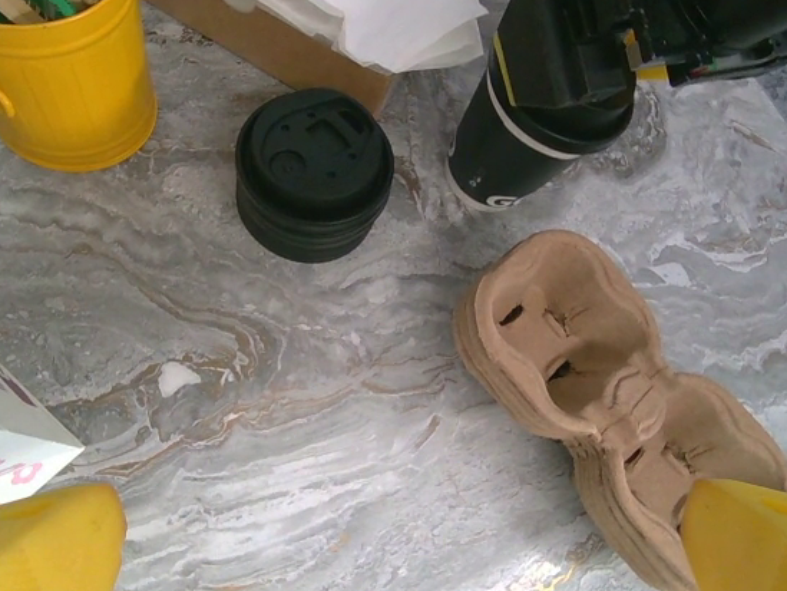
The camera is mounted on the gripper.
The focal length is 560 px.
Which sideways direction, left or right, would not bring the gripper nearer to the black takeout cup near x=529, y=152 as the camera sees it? left
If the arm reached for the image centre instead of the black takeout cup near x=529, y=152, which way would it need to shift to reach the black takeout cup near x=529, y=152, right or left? right
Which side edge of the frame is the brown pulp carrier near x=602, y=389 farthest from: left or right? left
